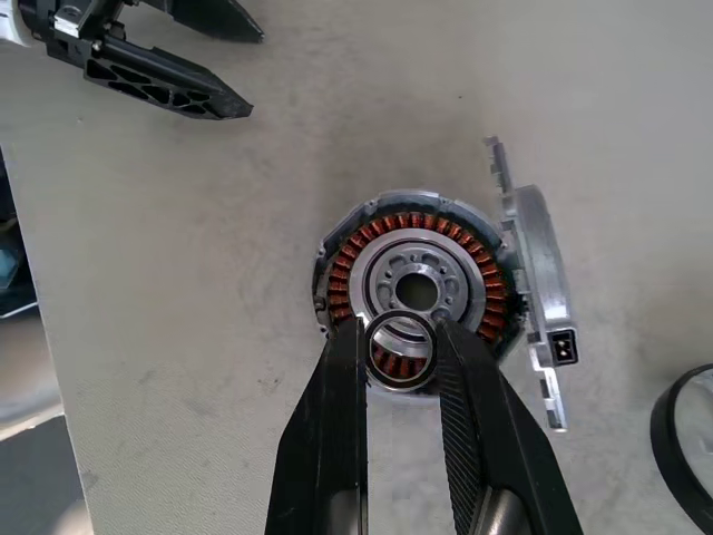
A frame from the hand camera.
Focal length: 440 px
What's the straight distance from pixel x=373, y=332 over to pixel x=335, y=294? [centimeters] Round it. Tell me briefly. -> That's roughly 9cm.
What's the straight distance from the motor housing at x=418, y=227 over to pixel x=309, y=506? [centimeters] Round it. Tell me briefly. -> That's roughly 14cm.
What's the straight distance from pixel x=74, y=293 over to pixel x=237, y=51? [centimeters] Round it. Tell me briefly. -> That's roughly 17cm.
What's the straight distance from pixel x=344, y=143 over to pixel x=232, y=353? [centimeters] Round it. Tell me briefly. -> That's roughly 13cm.
